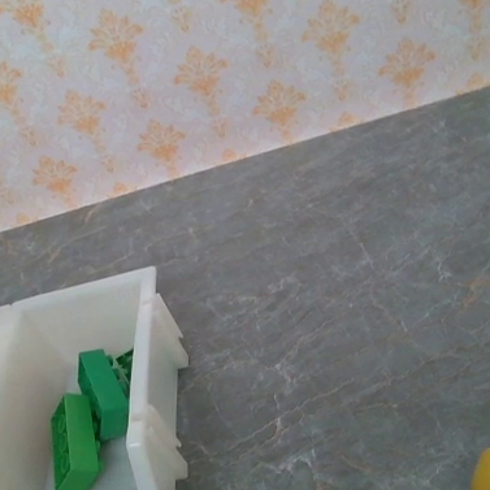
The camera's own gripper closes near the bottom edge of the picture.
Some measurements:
[request] What advance is still needed to bring the fingertips level with the small square green plastic brick at (77, 467)?
A. 9 centimeters
B. 17 centimeters
[reply] B
[request] If I wanted my jaws lined up with the small square green plastic brick at (77, 467), how far would I slide sideways?
A. 9 centimeters to the left
B. 9 centimeters to the right
[reply] A
